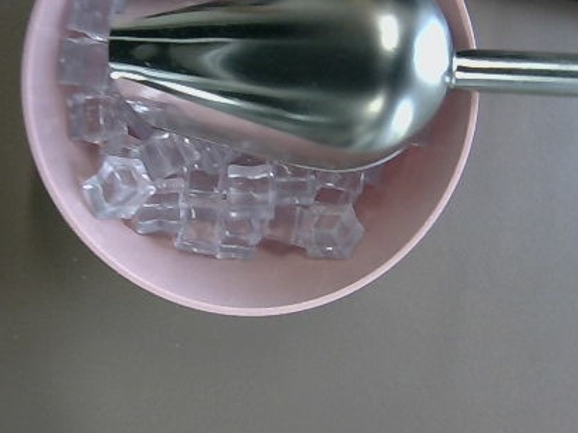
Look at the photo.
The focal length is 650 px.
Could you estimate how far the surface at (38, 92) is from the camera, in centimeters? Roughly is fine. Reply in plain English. The camera sees the surface at (38, 92) at a depth of 27 centimeters.
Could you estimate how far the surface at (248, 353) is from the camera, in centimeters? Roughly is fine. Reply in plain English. The camera sees the surface at (248, 353) at a depth of 39 centimeters.
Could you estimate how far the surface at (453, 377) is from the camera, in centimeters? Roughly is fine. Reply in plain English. The camera sees the surface at (453, 377) at a depth of 43 centimeters.
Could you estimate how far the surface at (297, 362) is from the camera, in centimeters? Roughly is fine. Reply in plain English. The camera sees the surface at (297, 362) at a depth of 40 centimeters.
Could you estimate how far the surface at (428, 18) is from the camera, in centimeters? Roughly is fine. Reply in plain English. The camera sees the surface at (428, 18) at a depth of 28 centimeters.
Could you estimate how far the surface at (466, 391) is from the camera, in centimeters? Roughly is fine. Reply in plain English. The camera sees the surface at (466, 391) at a depth of 43 centimeters.
